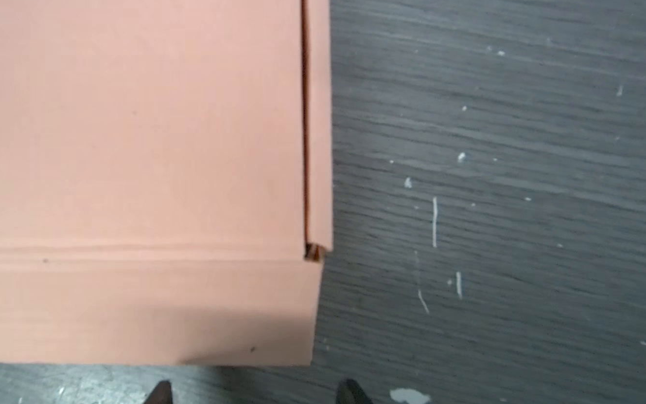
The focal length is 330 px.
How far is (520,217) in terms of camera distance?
0.435 feet

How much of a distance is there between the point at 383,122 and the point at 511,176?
4.9cm

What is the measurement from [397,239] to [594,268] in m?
0.067

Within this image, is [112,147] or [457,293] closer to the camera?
[112,147]

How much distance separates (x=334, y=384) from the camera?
0.375 feet

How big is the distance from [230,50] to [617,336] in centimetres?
15.2

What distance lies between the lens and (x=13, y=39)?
7.5 cm

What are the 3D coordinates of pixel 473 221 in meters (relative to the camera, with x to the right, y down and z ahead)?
(0.052, 0.007, 0.130)

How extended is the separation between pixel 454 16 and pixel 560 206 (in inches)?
3.01

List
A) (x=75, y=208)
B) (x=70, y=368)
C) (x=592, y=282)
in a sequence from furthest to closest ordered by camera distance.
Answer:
1. (x=592, y=282)
2. (x=70, y=368)
3. (x=75, y=208)

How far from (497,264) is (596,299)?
3.3 cm

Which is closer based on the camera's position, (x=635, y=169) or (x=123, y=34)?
(x=123, y=34)

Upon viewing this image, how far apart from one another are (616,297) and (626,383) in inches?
1.01

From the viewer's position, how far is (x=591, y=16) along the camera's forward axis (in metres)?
0.149

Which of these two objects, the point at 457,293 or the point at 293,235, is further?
the point at 457,293

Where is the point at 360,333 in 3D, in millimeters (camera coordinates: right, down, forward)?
(12, 43, 118)

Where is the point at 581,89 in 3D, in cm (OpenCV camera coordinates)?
(9.2, -3.8, 14.3)

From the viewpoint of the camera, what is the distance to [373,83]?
133 mm

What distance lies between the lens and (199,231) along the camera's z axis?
0.076 metres

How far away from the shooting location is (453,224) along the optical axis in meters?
0.129

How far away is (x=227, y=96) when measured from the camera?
0.083m

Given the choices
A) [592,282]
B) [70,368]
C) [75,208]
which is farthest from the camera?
[592,282]

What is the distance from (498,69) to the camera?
140 millimetres
